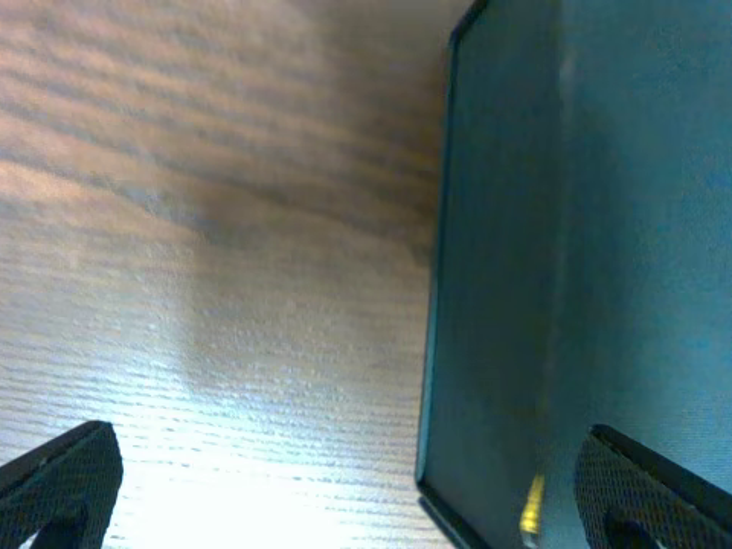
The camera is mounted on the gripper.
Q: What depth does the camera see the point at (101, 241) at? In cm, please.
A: 17.2
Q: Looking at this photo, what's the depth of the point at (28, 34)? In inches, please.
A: 6.7
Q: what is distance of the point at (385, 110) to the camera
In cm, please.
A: 19.7
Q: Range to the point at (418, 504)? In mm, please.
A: 183
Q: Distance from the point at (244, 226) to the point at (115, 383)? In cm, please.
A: 7.2
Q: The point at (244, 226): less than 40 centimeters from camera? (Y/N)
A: Y
